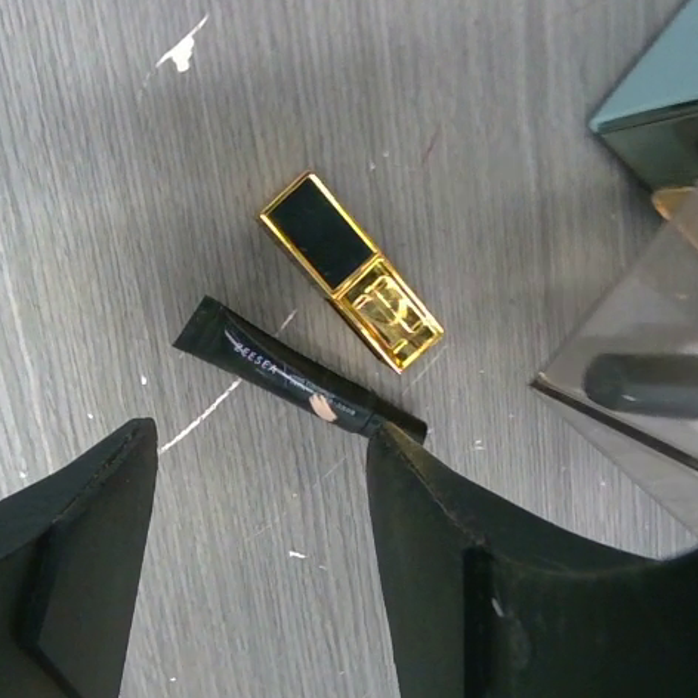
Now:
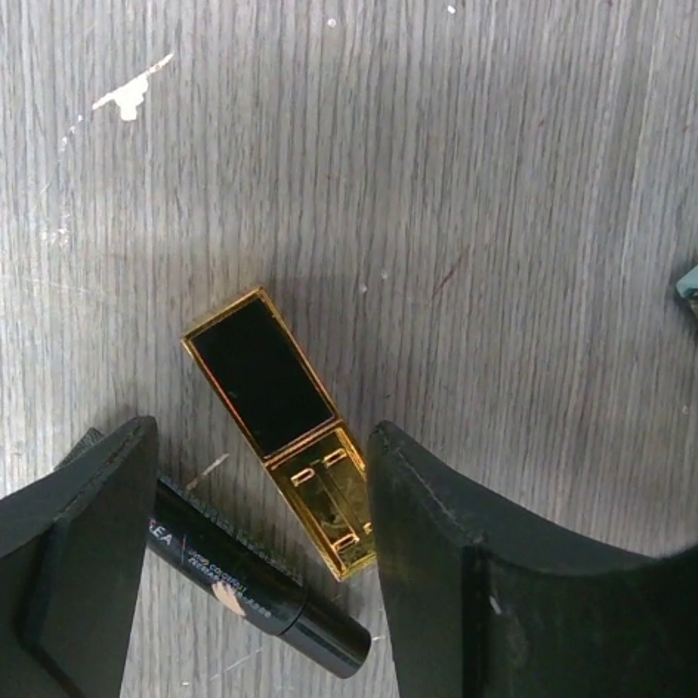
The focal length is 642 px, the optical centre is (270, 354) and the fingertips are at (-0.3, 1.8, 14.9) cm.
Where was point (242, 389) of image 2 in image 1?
[308, 245]
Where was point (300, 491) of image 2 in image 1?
[362, 311]
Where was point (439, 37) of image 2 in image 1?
out of view
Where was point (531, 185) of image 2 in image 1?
[476, 70]
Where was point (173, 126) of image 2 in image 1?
[217, 69]
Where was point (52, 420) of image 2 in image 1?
[164, 308]
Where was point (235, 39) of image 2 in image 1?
out of view
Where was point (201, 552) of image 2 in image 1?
[298, 373]
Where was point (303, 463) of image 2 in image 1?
[360, 291]
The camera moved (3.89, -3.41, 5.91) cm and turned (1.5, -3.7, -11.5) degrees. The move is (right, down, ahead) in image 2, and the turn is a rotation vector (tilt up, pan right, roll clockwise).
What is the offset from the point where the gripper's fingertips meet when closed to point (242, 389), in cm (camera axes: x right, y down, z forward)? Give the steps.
Same point in image 1: (308, 245)
Lens distortion: small
Without the rotation = (308, 245) rotated by (-1.5, 3.7, 11.5) degrees = (369, 275)
Shift in x = 369 - 242 = 127 px
Pixels from centre = 369 - 270 = 99 px
Depth = (focal length · move right - pixels from centre · move ahead) / shift = (642 · 3.89 - 99 · 5.91) / 127 = (2497.38 - 585.09) / 127 = 1912.29 / 127 = 15.1 cm
Right of the camera = (x - centre x) · depth / focal length = (242 - 270) · 15.1 / 642 = -0.7 cm
Down from the camera = (y - centre y) · depth / focal length = (389 - 354) · 15.1 / 642 = 0.8 cm
From the fingertips = (right, down, depth) - fingertips = (-0.7, 0.8, 15.1) - (-0.3, 1.8, 14.9) = (-0.4, -1.0, 0.2) cm
Between the fingers? maybe
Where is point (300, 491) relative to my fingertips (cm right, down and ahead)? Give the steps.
Same point in image 1: (362, 311)
Lens distortion: small
Without the rotation = (362, 311) rotated by (-1.5, 3.7, 11.5) degrees = (410, 351)
Shift in y = 351 - 491 = -140 px
Pixels from centre = 351 - 354 = -3 px
Depth = (focal length · move down - pixels from centre · move ahead) / shift = (642 · (-3.41) - (-3) · 5.91) / (-140) = (-2189.22 - (-17.73)) / (-140) = -2171.49 / (-140) = 15.5 cm
Right of the camera = (x - centre x) · depth / focal length = (300 - 270) · 15.5 / 642 = 0.7 cm
Down from the camera = (y - centre y) · depth / focal length = (491 - 354) · 15.5 / 642 = 3.3 cm
From the fingertips = (right, down, depth) - fingertips = (0.7, 3.3, 15.5) - (-0.3, 1.8, 14.9) = (1.0, 1.5, 0.6) cm
Between the fingers? maybe
